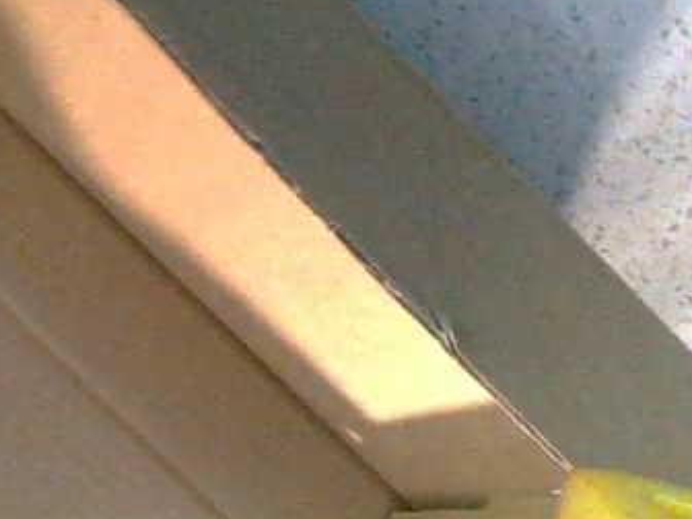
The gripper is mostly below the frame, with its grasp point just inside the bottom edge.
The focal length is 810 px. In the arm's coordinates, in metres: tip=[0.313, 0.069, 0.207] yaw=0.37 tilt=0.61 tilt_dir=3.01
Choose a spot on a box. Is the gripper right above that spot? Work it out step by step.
Box: pixel (104, 229)
Going straight down, the gripper lands at: (450, 347)
Error right in the image ~ -0.157 m
Error up in the image ~ -0.007 m, ignoring height (the point only appears above the landing spot because of the viewpoint)
Image right, in the arm's axes = (cos(yaw), sin(yaw)) = (cos(0.37), sin(0.37)) = (0.932, 0.362)
Image up, in the arm's axes = (-sin(yaw), cos(yaw)) = (-0.362, 0.932)
Move = error right * image right + error up * image up = -0.157 * (0.932, 0.362) + (-0.007) * (-0.362, 0.932) = (-0.144, -0.063) m
Goal = tip + move = (0.313, 0.069) + (-0.144, -0.063) = (0.169, 0.006) m
Length of the move = sqrt((-0.144)**2 + (-0.063)**2) = 0.157 m
Lined up (within 0.02 m)? 0.157 >= 0.02, so no
